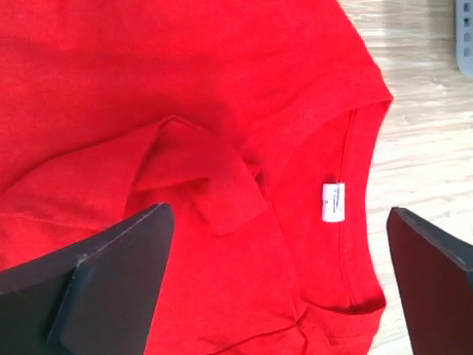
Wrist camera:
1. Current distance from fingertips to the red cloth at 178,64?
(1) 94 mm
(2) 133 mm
2
